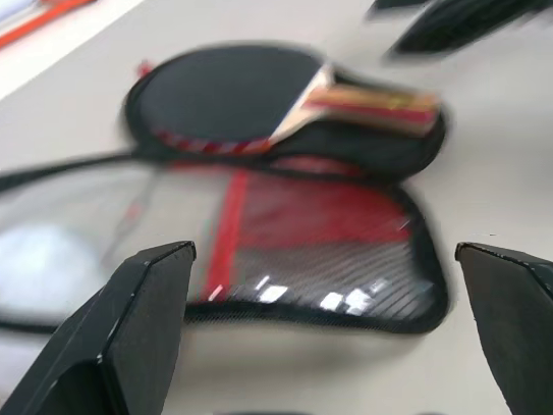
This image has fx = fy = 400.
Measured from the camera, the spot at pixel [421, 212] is 23.3 centimetres away.
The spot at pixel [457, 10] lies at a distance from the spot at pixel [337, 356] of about 17.0 centimetres.
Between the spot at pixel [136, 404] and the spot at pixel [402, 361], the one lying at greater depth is the spot at pixel [402, 361].
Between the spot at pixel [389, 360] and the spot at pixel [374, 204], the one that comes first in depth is the spot at pixel [389, 360].
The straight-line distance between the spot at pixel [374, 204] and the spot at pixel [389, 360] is 9.4 centimetres.
